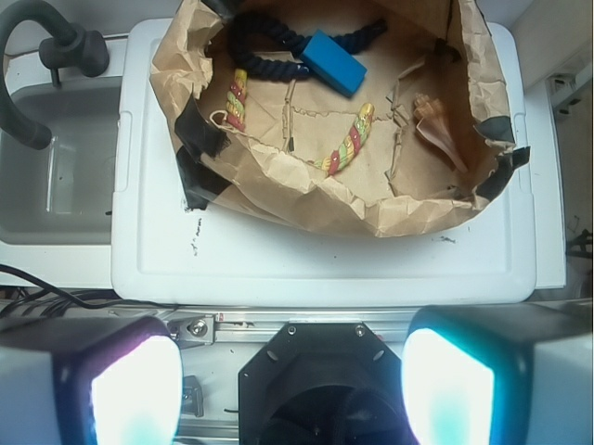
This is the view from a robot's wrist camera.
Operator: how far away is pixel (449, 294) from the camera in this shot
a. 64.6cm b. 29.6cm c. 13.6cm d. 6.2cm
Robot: b
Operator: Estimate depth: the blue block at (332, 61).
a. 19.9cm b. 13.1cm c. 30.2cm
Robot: c
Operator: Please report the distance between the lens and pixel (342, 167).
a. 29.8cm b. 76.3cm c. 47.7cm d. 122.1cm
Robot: a
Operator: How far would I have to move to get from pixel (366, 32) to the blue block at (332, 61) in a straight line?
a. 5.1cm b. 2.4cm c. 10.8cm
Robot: a
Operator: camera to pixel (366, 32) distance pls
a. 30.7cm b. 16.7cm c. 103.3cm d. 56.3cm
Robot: a
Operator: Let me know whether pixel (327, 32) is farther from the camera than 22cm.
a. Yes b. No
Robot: a
